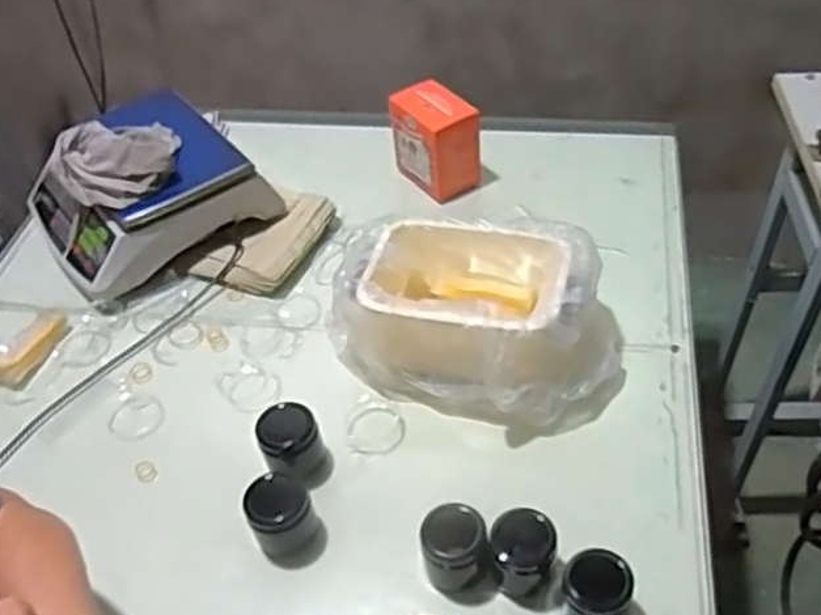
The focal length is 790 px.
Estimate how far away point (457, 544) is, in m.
0.767
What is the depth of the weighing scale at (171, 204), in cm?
114.1
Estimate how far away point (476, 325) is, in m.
0.884
